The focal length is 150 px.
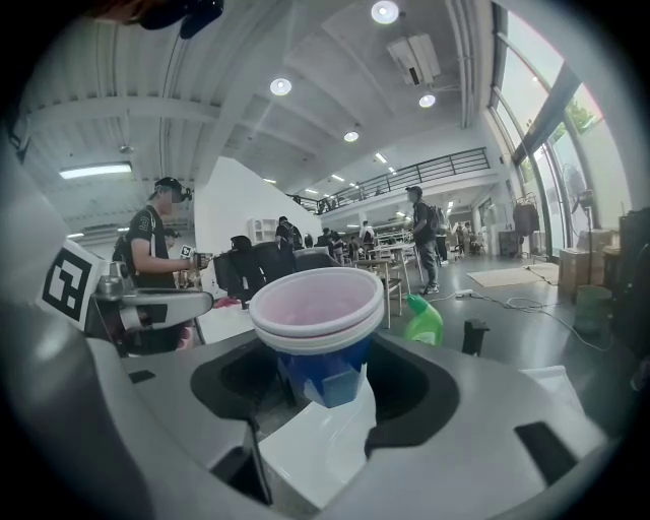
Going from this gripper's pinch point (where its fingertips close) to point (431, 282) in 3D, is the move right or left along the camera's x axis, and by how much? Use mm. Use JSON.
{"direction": "right", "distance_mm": 1558}

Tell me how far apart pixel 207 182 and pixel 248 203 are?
4.238 feet

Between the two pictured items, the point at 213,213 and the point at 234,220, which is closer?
the point at 213,213

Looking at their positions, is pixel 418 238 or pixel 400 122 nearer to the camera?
pixel 418 238

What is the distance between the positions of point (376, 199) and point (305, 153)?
3834 millimetres

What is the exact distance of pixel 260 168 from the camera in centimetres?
630.7

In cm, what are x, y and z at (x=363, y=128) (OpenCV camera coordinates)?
(149.4, -496.8, 487.0)

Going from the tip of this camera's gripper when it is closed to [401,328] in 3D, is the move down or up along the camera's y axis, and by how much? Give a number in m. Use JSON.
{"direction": "down", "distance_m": 0.625}

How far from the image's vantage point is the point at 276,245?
132.9 cm

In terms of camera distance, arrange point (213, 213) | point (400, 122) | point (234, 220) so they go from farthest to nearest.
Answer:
point (400, 122), point (234, 220), point (213, 213)

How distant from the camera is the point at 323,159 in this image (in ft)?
21.568

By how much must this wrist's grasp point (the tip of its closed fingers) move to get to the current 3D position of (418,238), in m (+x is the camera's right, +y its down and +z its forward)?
(1.371, -0.315, 1.909)

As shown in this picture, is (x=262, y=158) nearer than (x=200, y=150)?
No

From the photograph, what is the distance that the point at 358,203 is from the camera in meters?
5.803

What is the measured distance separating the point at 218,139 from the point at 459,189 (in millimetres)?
5936

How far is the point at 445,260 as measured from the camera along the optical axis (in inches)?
150.91

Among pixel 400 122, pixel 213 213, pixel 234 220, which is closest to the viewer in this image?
pixel 213 213

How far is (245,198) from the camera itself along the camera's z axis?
335.7cm

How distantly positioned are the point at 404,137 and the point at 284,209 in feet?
16.317

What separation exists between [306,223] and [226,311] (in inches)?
162.13

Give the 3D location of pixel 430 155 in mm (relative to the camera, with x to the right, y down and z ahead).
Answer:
(3638, -3465, 4128)

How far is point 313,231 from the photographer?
5.088m

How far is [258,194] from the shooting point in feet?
12.103

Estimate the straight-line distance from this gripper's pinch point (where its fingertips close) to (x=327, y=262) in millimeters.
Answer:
1055

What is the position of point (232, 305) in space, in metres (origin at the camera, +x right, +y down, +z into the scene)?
(-0.806, 0.427, 1.190)

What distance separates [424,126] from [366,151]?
242.2 cm

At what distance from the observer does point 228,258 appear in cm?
212.3
